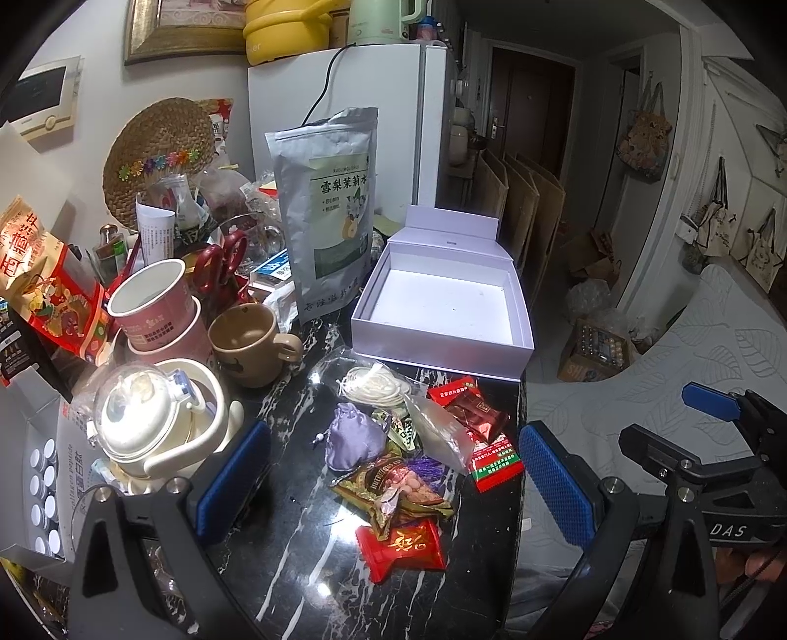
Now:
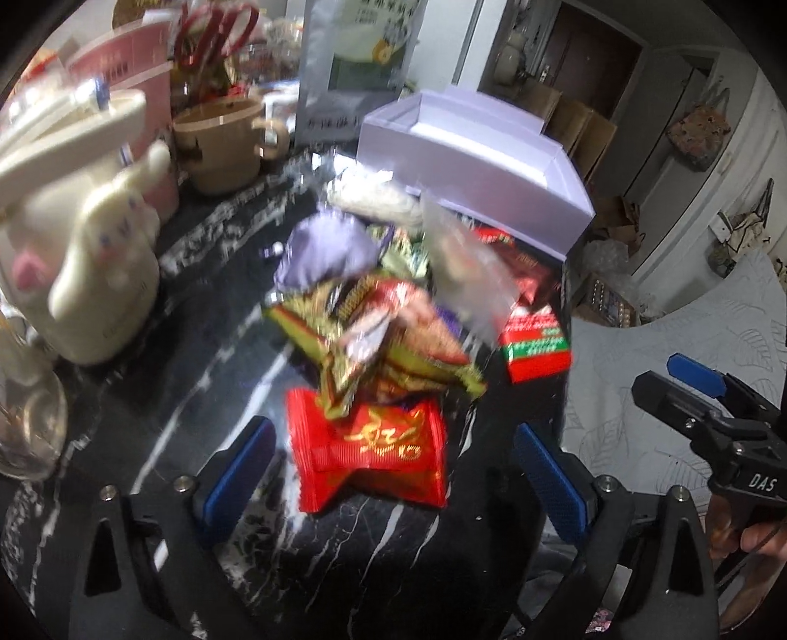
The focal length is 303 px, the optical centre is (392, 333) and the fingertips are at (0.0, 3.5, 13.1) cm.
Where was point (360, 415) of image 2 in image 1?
[393, 534]
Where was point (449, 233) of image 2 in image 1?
[425, 419]
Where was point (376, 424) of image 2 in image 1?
[401, 537]
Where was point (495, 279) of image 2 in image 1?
[455, 448]
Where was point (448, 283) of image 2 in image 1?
[429, 443]
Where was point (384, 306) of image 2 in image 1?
[395, 483]
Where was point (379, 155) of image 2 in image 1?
[369, 342]
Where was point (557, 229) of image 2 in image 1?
[509, 364]
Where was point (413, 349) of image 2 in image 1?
[413, 502]
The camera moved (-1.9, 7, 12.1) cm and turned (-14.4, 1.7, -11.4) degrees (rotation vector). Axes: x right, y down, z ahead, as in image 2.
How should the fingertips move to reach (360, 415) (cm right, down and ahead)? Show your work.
Same point in image 1: (393, 534)
Lens distortion: too large to triangulate
Depth ≈ 11.5 cm
Right of the camera = (x - centre x) · depth / focal length = (360 - 392) · 11.5 / 303 = -1.2 cm
Down from the camera = (y - centre y) · depth / focal length = (415 - 333) · 11.5 / 303 = 3.1 cm
From the fingertips = (right, down, depth) - fingertips = (-1.2, 3.1, 11.5) - (0.0, 3.5, 13.1) = (-1.2, -0.4, -1.6) cm
If I closed now, would that point be between the fingertips? yes
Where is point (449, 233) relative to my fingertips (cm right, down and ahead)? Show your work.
Same point in image 1: (425, 419)
Lens distortion: too large to triangulate
Depth ≈ 15.6 cm
Right of the camera ≈ 3.1 cm
Down from the camera ≈ -5.4 cm
From the fingertips = (right, down, depth) - fingertips = (3.1, -5.4, 15.6) - (0.0, 3.5, 13.1) = (3.1, -8.9, 2.5) cm
If I closed now, would that point be between the fingertips? no
